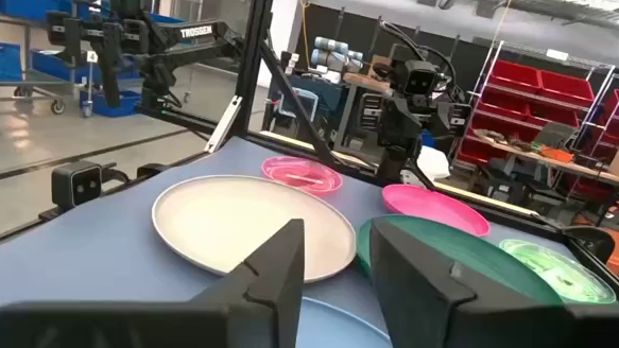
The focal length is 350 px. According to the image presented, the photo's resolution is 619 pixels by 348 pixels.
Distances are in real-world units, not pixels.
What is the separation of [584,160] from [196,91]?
4017mm

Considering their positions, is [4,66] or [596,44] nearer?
[4,66]

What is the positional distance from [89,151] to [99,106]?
2.983ft

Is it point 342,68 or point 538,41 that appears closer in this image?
point 342,68

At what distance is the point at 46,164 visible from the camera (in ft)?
6.914

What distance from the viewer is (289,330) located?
0.073 m

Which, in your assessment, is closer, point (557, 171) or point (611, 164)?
point (611, 164)

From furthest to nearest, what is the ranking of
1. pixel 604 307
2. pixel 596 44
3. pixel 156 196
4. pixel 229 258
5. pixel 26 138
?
pixel 596 44 → pixel 26 138 → pixel 156 196 → pixel 229 258 → pixel 604 307

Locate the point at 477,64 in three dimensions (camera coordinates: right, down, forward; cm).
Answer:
(177.1, -116.3, 364.2)

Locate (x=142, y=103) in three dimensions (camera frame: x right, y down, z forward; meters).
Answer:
(-0.399, -0.169, 0.806)

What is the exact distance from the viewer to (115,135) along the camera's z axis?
2825 mm

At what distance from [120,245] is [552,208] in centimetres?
293.7

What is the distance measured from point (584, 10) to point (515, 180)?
8.630 feet

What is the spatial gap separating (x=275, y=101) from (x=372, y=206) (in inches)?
85.48

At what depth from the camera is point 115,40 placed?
58.7 centimetres

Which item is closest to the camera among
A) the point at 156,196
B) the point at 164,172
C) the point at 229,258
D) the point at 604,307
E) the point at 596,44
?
the point at 604,307

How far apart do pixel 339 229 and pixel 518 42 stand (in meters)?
4.541

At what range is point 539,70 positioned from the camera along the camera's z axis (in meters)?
3.497

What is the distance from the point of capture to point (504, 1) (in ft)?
13.050

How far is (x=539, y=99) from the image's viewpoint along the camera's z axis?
3.467 metres

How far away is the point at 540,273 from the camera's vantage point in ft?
1.705

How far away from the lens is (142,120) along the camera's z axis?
334.6 centimetres

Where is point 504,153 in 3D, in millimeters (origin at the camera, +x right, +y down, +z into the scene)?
(1815, -193, 3216)
